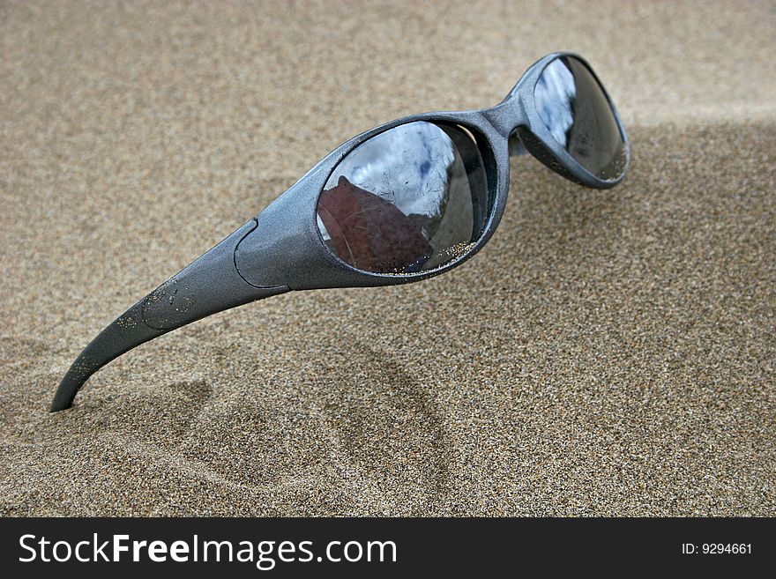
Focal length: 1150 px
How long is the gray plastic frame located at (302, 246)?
About 6.5 inches.
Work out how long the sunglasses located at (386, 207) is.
About 6.7 inches.
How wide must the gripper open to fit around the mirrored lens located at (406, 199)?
About 1.9 inches.
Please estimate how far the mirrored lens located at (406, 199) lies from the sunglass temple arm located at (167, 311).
About 2.8 inches.
